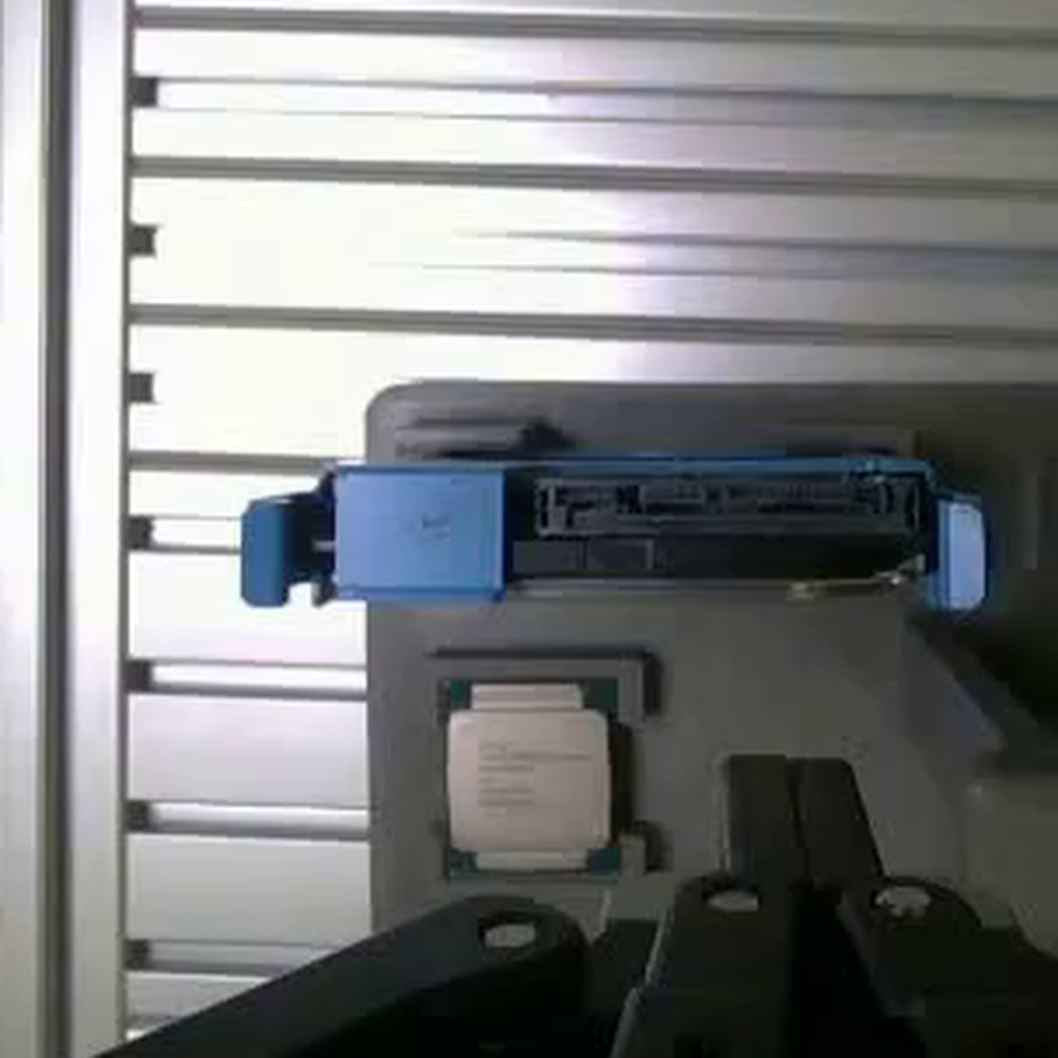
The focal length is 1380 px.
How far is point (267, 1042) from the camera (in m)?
0.090
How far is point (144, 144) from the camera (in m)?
0.371
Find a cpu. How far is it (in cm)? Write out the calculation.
Pixel: (532, 769)
Edges: (448, 778), (616, 778)
Apparent size = 616 − 448 = 168 px
True size ≈ 4.3 cm
Distance from the camera = focal length × true size / apparent size = 1380 × 4.3 / 168 = 35.3 cm
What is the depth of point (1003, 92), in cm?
36.7
